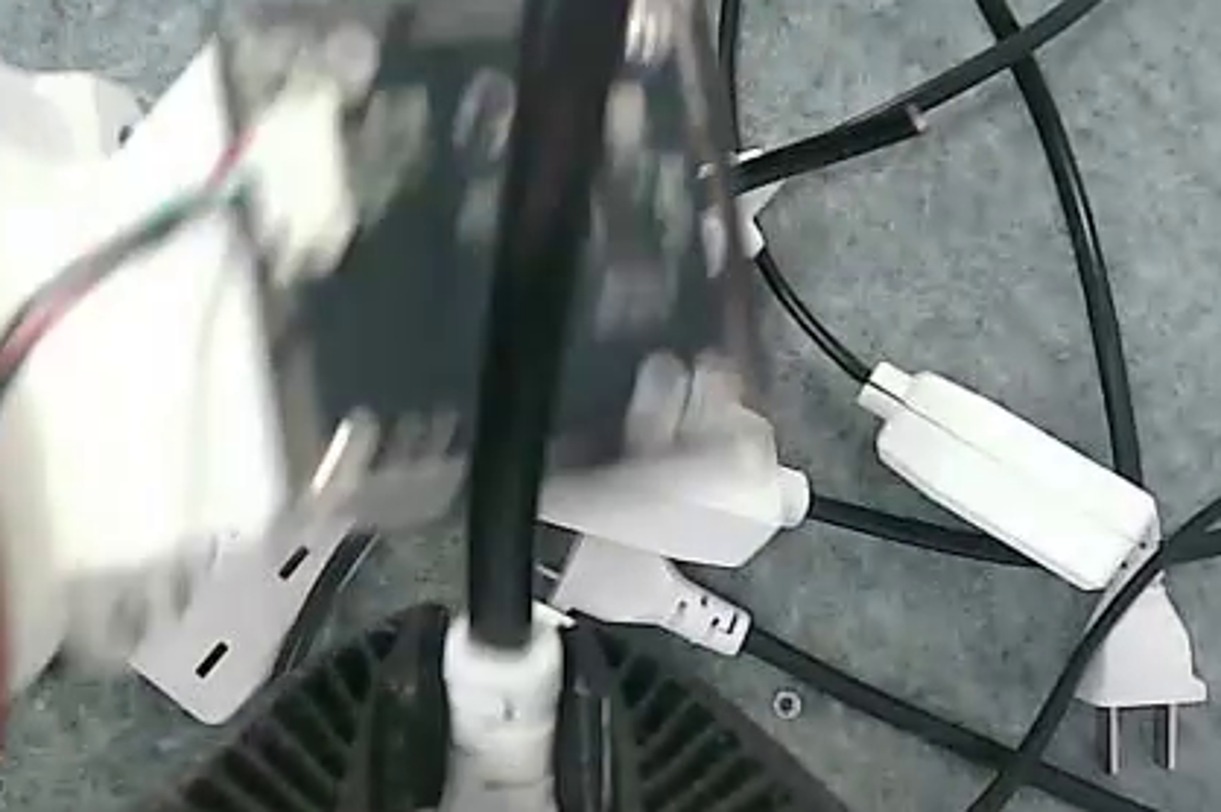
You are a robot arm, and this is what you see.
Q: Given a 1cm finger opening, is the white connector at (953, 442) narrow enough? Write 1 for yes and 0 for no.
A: 0
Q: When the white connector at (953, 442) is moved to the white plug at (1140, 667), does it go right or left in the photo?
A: right
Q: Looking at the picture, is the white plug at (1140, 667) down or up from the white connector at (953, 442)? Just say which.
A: down
